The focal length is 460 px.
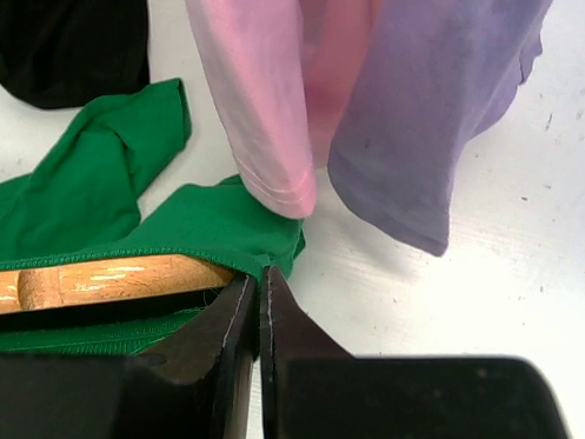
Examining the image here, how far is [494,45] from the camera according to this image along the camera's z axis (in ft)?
0.43

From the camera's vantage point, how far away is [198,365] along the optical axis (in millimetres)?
70

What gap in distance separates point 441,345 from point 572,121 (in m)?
0.22

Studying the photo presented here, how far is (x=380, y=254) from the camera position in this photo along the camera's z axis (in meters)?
0.39

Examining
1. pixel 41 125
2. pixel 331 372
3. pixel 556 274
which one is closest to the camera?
pixel 331 372

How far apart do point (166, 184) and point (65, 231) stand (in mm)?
101

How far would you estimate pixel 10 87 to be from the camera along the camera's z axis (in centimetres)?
44.7

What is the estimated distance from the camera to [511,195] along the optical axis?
38.5 cm

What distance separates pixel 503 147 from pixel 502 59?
280 millimetres

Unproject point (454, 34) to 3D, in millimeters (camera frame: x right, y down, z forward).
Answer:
(46, -52, 131)

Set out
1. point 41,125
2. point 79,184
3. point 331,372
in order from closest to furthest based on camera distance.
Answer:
point 331,372
point 79,184
point 41,125

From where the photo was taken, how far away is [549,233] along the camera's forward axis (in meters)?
0.38

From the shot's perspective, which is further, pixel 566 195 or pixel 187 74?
pixel 187 74

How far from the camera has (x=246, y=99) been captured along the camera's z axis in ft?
0.52

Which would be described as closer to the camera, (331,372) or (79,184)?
(331,372)

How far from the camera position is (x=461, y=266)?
38.2 centimetres

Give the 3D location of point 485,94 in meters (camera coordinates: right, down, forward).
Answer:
(0.062, -0.040, 0.149)

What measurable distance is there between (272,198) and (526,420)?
16.1 cm

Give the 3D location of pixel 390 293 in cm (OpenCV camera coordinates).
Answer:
(8.1, 6.2, 38.5)

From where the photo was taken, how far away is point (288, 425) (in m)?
0.03

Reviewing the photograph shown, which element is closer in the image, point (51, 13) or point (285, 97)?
point (285, 97)

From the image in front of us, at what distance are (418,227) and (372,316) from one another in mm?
152

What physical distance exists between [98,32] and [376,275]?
1.160 feet
